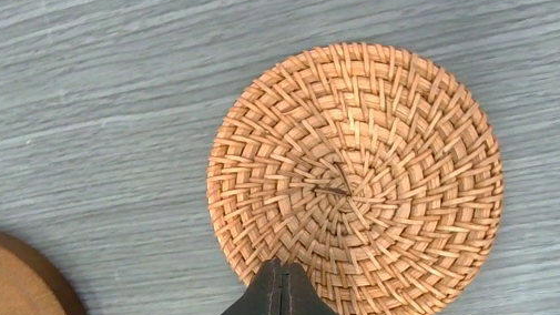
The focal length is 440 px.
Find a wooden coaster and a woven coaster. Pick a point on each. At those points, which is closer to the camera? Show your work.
Wooden coaster: at (1, 292), depth ≈ 16.9 cm
Woven coaster: at (354, 169), depth ≈ 14.1 cm
Compare the depths: 14.1 < 16.9
Closer to the camera: woven coaster
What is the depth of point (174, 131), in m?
0.160
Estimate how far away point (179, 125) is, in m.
0.159
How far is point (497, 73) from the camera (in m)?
0.139
